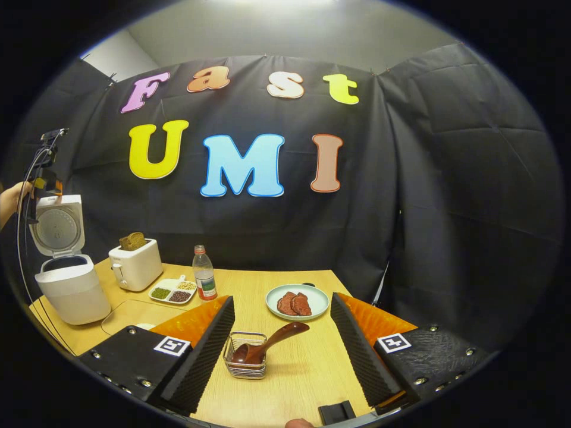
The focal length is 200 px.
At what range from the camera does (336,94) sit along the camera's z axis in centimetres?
77.5

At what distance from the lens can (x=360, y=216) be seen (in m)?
0.833

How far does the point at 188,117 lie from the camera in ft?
2.287

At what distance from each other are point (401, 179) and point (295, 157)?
52.1 centimetres

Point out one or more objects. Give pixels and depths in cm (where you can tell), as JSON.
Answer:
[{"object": "small wire-mesh chopstick holder", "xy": [244, 365]}, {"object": "white rice cooker", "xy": [68, 285]}, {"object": "light wooden table", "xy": [303, 374]}, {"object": "clear plastic bottle", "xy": [204, 279]}, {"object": "dark brown wooden spoon", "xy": [267, 345], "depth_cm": 24.2}]

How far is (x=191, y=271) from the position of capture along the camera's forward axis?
28.39 inches

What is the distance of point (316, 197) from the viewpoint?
2.688ft

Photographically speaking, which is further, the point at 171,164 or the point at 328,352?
the point at 171,164

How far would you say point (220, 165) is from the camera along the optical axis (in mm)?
751

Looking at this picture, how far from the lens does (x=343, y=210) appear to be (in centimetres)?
84.2

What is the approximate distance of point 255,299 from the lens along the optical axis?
56.7cm

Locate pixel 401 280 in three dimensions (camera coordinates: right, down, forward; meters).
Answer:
(0.550, 0.351, 0.729)

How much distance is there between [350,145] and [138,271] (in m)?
1.055

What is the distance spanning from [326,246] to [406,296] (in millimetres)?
493

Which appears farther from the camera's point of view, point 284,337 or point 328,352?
point 328,352

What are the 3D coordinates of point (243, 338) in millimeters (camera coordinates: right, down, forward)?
(-100, 344, 363)

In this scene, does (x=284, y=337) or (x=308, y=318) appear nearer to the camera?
(x=284, y=337)

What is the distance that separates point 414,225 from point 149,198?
1.206 meters
